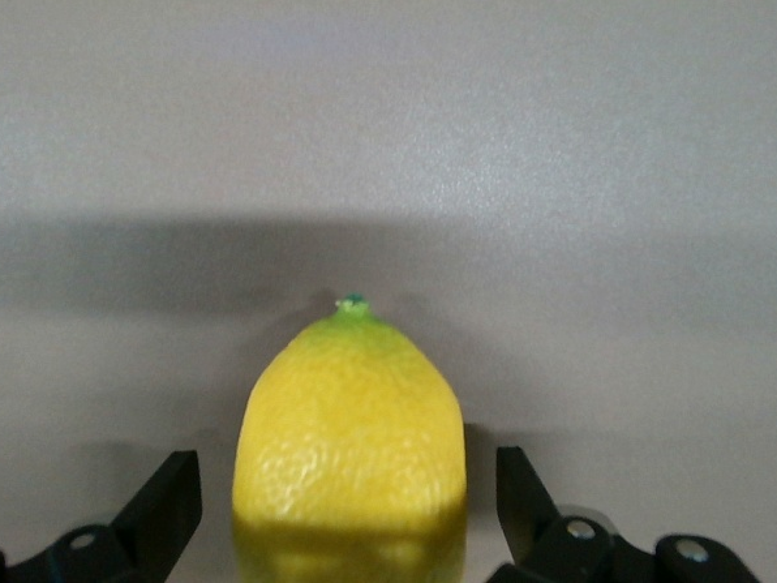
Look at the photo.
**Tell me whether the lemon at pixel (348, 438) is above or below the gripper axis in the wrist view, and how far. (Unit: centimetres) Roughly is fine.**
Up: 3 centimetres

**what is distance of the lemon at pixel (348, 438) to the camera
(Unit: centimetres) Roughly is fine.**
11 centimetres

